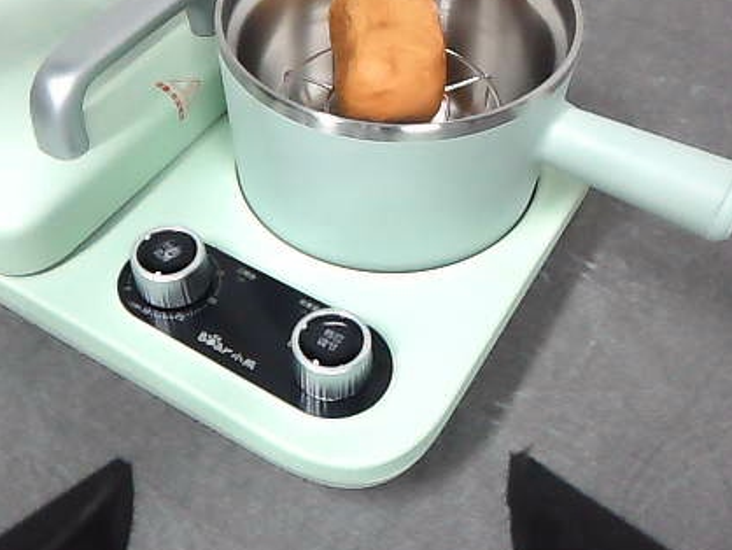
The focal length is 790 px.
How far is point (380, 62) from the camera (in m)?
0.333
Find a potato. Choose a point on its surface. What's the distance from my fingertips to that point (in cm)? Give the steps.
Where the fingertips would meet: pixel (323, 483), depth ~ 12.3 cm
Potato: pixel (389, 46), depth ~ 33.4 cm
Ahead = object depth - fingertip depth = 33.4 - 12.3 = 21.1 cm
Right of the fingertips ~ 3.0 cm
Down from the fingertips ~ -13.4 cm
Total distance = sqrt(ahead**2 + right**2 + down**2) = sqrt(21.1**2 + 3.0**2 + (-13.4)**2) = 25.2 cm
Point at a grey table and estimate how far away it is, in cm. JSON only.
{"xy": [724, 456], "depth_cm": 36.4}
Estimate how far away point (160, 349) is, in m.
0.337
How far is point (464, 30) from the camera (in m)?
0.392
